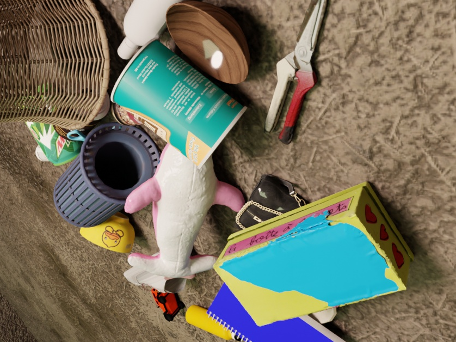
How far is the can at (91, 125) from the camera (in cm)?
87.7
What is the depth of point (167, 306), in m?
1.12
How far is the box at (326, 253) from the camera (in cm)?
64.3
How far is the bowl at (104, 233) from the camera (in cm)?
107.1
